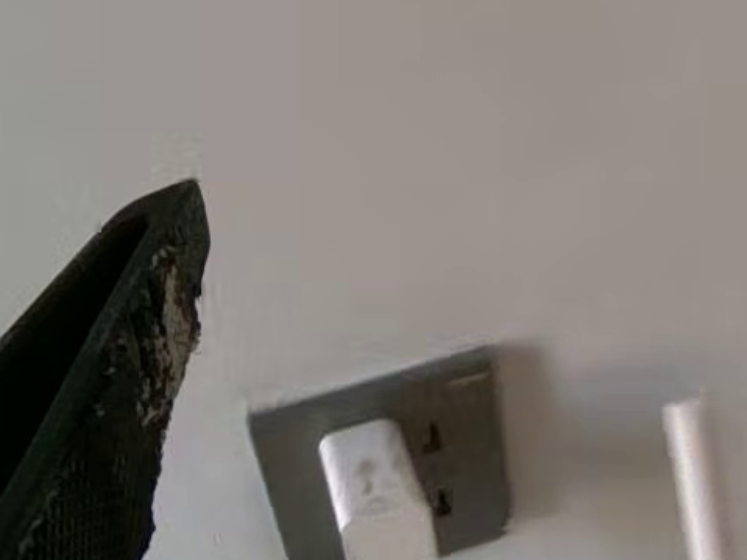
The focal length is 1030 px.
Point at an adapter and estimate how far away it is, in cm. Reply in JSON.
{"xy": [379, 512], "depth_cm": 33.1}
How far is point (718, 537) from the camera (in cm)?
37.7
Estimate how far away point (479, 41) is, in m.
0.32
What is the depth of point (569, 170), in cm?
34.4
